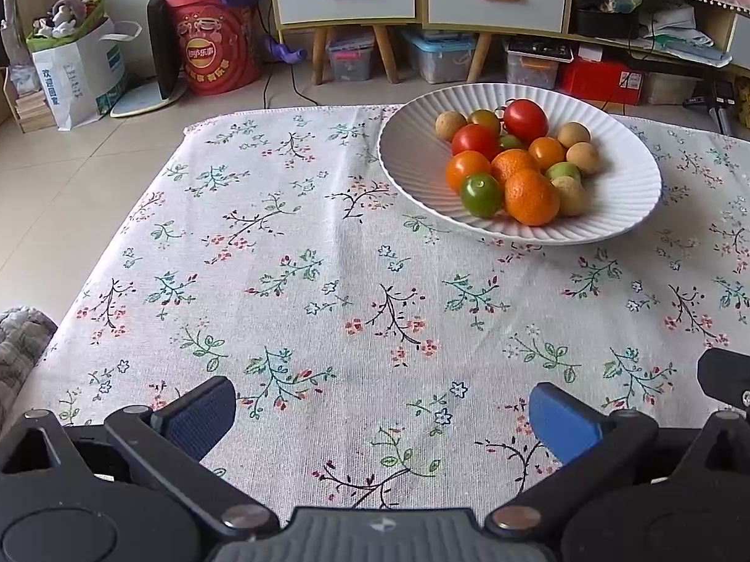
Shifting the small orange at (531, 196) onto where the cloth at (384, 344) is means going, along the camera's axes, 85 mm to the left, 83 mm down and 4 mm back.
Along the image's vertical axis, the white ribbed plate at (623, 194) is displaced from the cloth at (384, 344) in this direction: up.
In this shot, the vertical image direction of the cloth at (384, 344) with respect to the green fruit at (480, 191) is down.
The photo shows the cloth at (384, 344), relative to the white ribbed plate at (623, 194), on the left.
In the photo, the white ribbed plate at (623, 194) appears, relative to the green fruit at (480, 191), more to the right.
